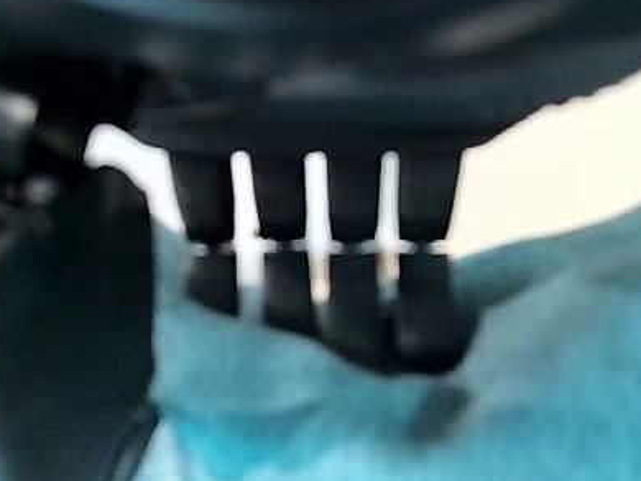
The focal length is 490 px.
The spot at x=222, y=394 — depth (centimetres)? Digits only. 10.5
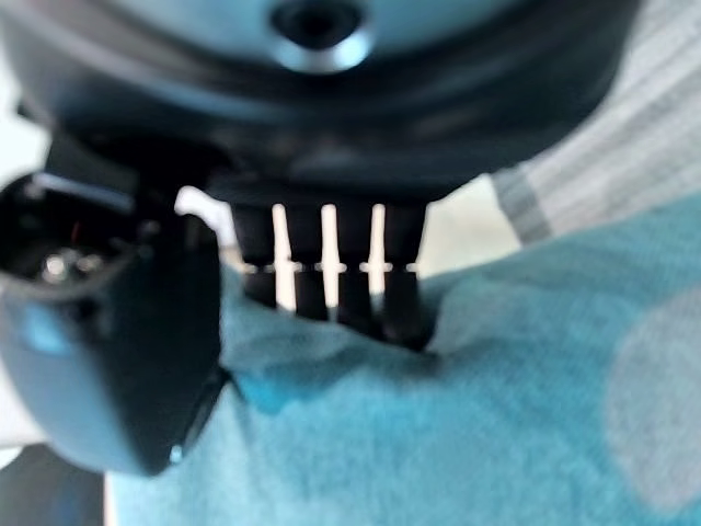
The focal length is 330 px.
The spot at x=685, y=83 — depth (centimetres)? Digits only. 44.0
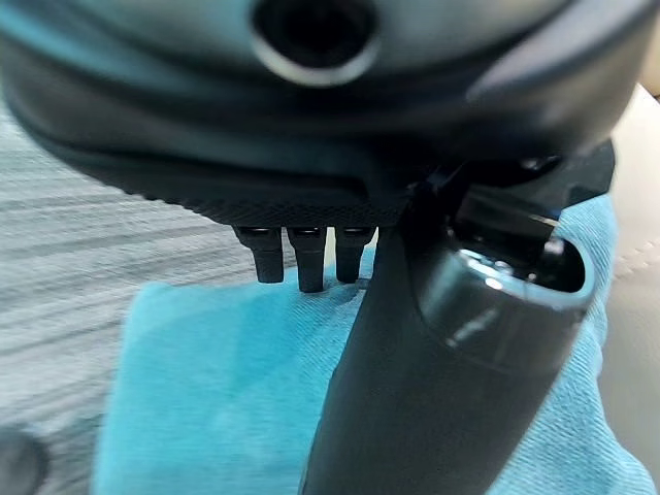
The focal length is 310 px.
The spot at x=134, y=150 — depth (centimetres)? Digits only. 5.5
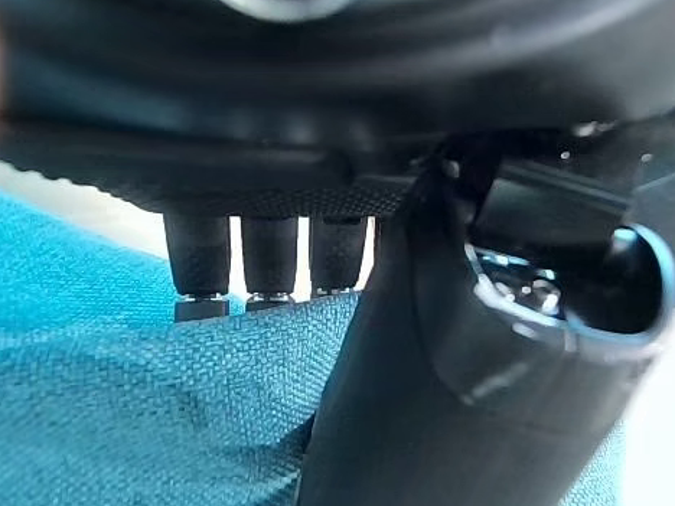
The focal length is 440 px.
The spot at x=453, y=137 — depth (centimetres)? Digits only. 6.5
